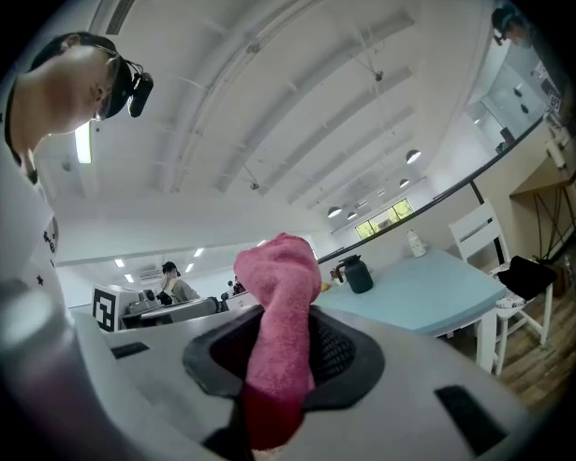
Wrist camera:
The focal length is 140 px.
1. Between the point at [207, 223] and the point at [256, 128], which is nearer the lens?
point at [256, 128]
2. Compare the point at [229, 235] with the point at [158, 236]: which one is closer to the camera?
point at [158, 236]
3. Distance, the point at [158, 236] to the point at [229, 235]? Answer in m. A rough figure will do.
1.5
4. Give the 3D distance separating the point at [285, 224] and the point at [240, 155]. Answer in m. A rough figure will do.
2.7
5. Range to the point at [285, 224]? Answer in m. A rough figure will do.
4.8
6. I want to know how far the point at [168, 141] is from the camera. Answer in m. A rough figure will do.
1.6
7. Please report the distance between the lens and the point at [240, 155]. Answer in m. A rough figure will do.
2.8
